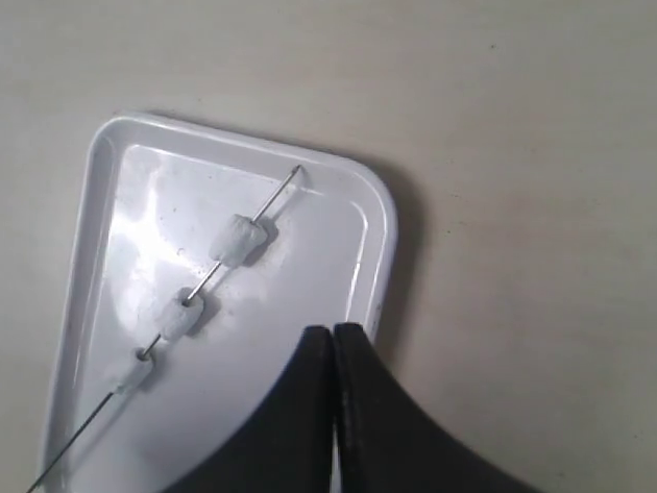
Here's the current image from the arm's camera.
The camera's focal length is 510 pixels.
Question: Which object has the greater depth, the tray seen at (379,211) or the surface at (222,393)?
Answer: The farther one is the surface at (222,393).

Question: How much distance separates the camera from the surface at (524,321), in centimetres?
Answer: It's 21.6 centimetres away.

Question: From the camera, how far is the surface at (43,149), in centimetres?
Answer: Its depth is about 33.4 centimetres.

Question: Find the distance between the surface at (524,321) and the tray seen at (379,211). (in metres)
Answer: Roughly 0.076 metres in a straight line.

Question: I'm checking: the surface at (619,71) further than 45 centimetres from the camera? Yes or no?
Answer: No.

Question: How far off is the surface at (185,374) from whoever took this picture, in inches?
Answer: It's about 11.4 inches away.

